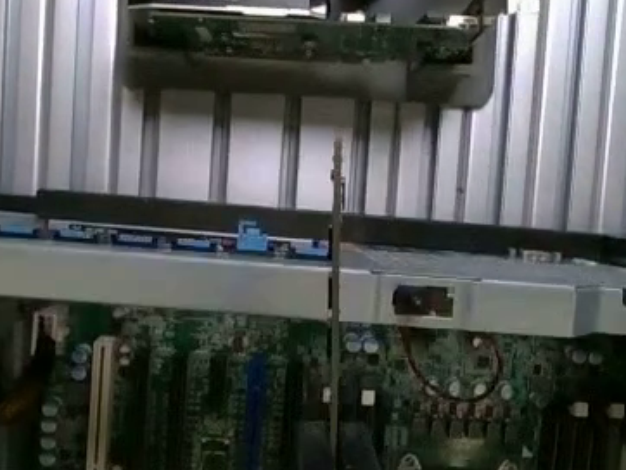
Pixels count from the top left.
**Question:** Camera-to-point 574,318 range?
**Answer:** 22.6 centimeters from the camera.

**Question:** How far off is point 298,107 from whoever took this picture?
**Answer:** The depth is 38.4 centimeters.

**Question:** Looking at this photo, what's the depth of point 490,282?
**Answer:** Roughly 22.2 centimeters.

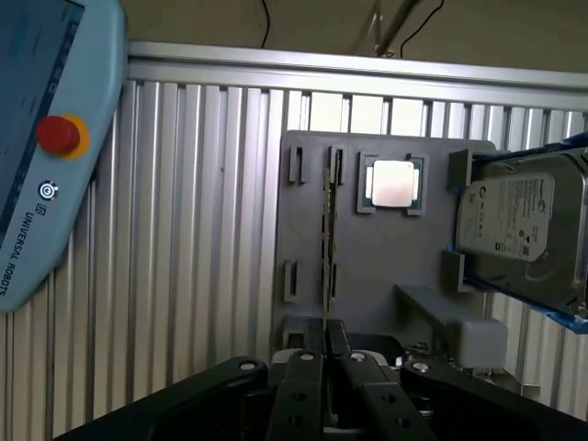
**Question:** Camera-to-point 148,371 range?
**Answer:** 35.9 centimeters from the camera.

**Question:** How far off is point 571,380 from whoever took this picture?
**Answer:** The depth is 37.1 centimeters.

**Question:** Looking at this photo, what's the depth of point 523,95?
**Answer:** Roughly 35.3 centimeters.

